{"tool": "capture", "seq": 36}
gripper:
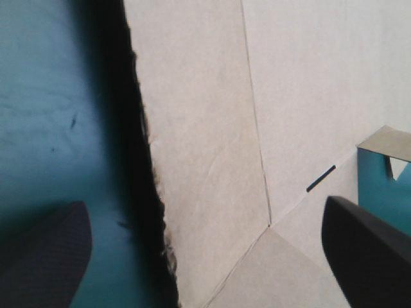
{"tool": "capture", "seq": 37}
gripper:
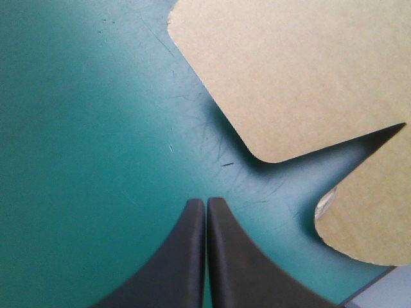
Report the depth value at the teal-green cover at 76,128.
0.293 m
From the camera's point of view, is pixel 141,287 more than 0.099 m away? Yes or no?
No
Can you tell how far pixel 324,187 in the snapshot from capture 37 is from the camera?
0.251 m
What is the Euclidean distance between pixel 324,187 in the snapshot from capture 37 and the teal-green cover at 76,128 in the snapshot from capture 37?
0.220 m
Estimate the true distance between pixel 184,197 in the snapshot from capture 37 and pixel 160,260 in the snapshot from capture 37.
0.188 m
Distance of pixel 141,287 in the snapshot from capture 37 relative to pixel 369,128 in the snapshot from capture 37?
0.216 m
